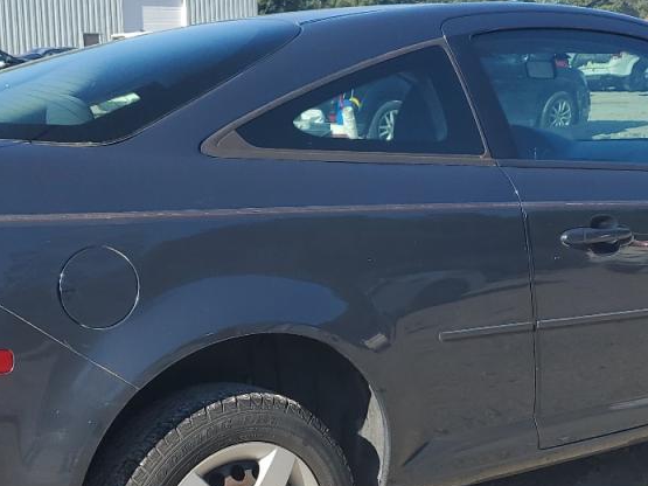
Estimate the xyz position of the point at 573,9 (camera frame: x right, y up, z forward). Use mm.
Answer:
(821, 762, 3954)

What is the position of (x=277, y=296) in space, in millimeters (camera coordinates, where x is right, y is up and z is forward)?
(-110, -126, 2811)

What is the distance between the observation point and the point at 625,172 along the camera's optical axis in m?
3.62

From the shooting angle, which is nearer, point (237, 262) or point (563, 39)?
point (237, 262)

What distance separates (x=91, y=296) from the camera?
2577mm

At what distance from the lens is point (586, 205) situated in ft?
11.3

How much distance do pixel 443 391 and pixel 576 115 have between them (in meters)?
1.09

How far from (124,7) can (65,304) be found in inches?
1854

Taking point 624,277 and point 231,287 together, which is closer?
point 231,287

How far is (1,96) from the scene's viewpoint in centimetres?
336

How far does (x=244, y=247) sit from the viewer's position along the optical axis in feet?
9.16

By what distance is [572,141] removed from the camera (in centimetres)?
363

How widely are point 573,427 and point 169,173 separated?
1.47 meters

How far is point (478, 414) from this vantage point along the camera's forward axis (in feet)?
10.6

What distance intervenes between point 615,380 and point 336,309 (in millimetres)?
1074

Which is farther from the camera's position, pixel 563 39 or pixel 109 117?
pixel 563 39

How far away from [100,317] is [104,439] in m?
0.31

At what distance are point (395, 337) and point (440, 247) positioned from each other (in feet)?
0.91

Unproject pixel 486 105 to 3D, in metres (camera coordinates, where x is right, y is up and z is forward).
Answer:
(0.46, 0.39, 3.43)

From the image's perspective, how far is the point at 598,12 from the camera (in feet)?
13.0

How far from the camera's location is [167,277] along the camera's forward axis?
267 centimetres
